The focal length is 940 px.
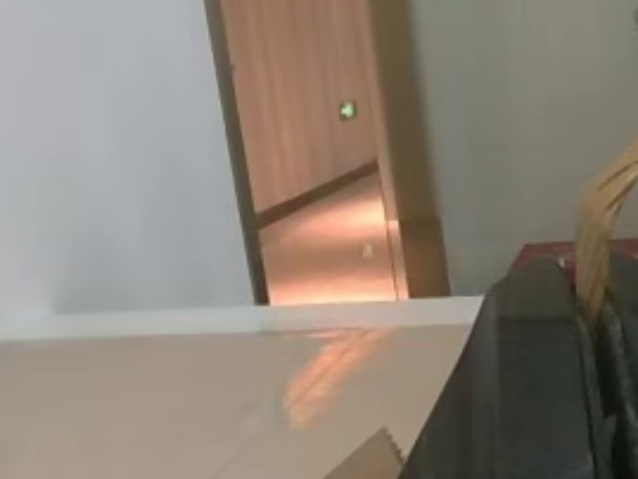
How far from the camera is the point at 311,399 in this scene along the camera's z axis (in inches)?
26.68

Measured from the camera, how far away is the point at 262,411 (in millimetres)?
665

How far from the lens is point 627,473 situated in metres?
0.061

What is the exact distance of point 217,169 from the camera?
4.089 feet

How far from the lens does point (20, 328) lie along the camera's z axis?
955mm
